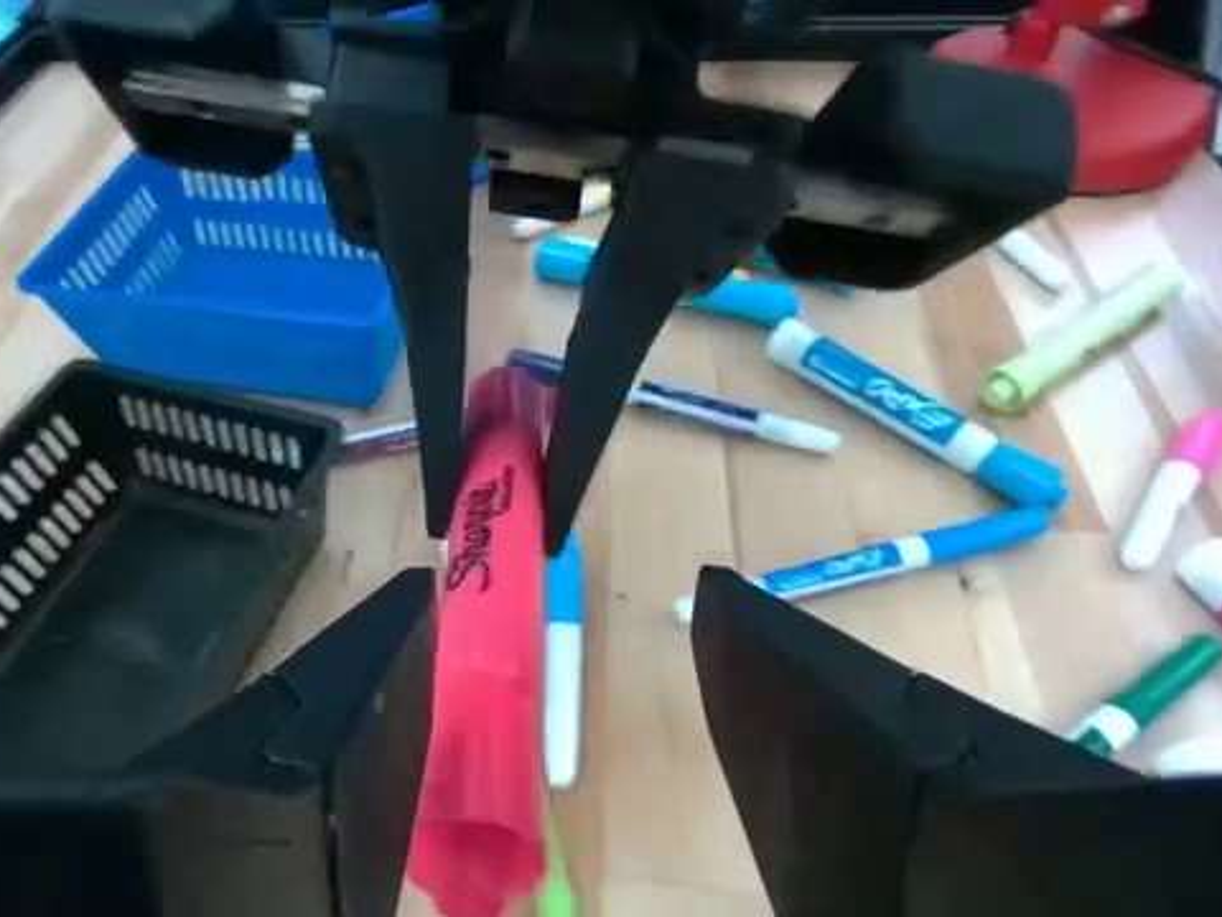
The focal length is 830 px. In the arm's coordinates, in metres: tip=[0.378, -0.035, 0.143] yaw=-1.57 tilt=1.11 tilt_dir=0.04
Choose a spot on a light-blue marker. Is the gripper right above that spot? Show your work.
Light-blue marker: at (1011, 472)
Where the gripper would land: below the picture
Offset right in the picture ≈ 0.162 m
Offset up in the picture ≈ 0.136 m
Picture right, in the arm's axes = (cos(yaw), sin(yaw)) = (cos(-1.57), sin(-1.57)) = (0.001, -1.000)
Picture up, in the arm's axes = (-sin(yaw), cos(yaw)) = (1.000, 0.001)
Move = offset right × picture right + offset up × picture up = 0.162 × (0.001, -1.000) + 0.136 × (1.000, 0.001) = (0.136, -0.162) m
Goal = tip + move = (0.378, -0.035) + (0.136, -0.162) = (0.514, -0.197) m
Length of the move = √(0.136² + (-0.162)²) = 0.212 m
Lined up (within 0.02 m)? 0.212 ≥ 0.02, so no
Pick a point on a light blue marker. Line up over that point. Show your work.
Light blue marker: at (752, 301)
Where the gripper would land: below the picture
Offset right in the picture ≈ 0.092 m
Offset up in the picture ≈ 0.241 m
Picture right, in the arm's axes = (cos(yaw), sin(yaw)) = (cos(-1.57), sin(-1.57)) = (0.001, -1.000)
Picture up, in the arm's axes = (-sin(yaw), cos(yaw)) = (1.000, 0.001)
Move = offset right × picture right + offset up × picture up = 0.092 × (0.001, -1.000) + 0.241 × (1.000, 0.001) = (0.241, -0.092) m
Goal = tip + move = (0.378, -0.035) + (0.241, -0.092) = (0.619, -0.127) m
Length of the move = √(0.241² + (-0.092)²) = 0.258 m
Already lined up (within 0.02 m)? 0.258 ≥ 0.02, so no
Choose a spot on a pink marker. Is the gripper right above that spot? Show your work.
Pink marker: at (1197, 449)
Where the gripper would land: below the picture
Offset right in the picture ≈ 0.235 m
Offset up in the picture ≈ 0.147 m
Picture right, in the arm's axes = (cos(yaw), sin(yaw)) = (cos(-1.57), sin(-1.57)) = (0.001, -1.000)
Picture up, in the arm's axes = (-sin(yaw), cos(yaw)) = (1.000, 0.001)
Move = offset right × picture right + offset up × picture up = 0.235 × (0.001, -1.000) + 0.147 × (1.000, 0.001) = (0.147, -0.235) m
Goal = tip + move = (0.378, -0.035) + (0.147, -0.235) = (0.525, -0.270) m
Length of the move = √(0.147² + (-0.235)²) = 0.277 m
Lined up (within 0.02 m)? 0.277 ≥ 0.02, so no
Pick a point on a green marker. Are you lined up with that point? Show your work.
Green marker: at (1131, 711)
Where the gripper would land: below the picture
Offset right in the picture ≈ 0.165 m
Offset up in the picture ≈ 0.051 m
Picture right, in the arm's axes = (cos(yaw), sin(yaw)) = (cos(-1.57), sin(-1.57)) = (0.001, -1.000)
Picture up, in the arm's axes = (-sin(yaw), cos(yaw)) = (1.000, 0.001)
Move = offset right × picture right + offset up × picture up = 0.165 × (0.001, -1.000) + 0.051 × (1.000, 0.001) = (0.051, -0.165) m
Goal = tip + move = (0.378, -0.035) + (0.051, -0.165) = (0.429, -0.200) m
Length of the move = √(0.051² + (-0.165)²) = 0.173 m
Lined up (within 0.02 m)? 0.173 ≥ 0.02, so no
